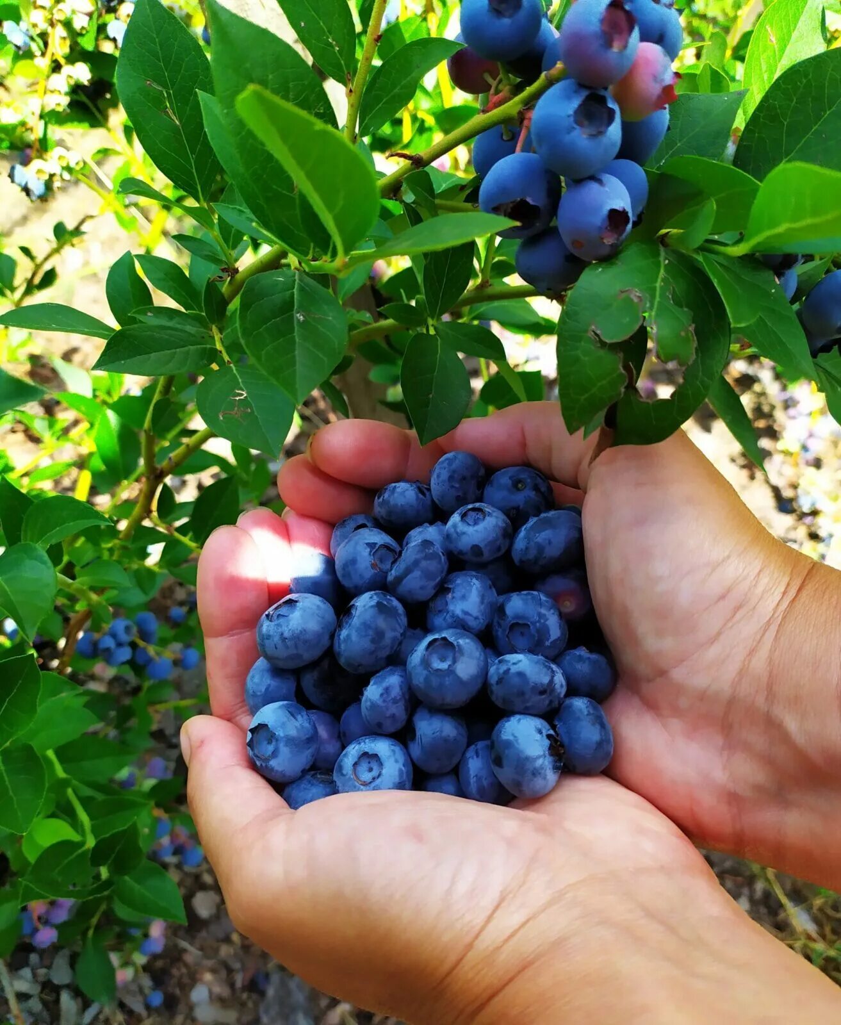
In this picture, how far from the camera is the branch @ (473,129)? 0.196 m
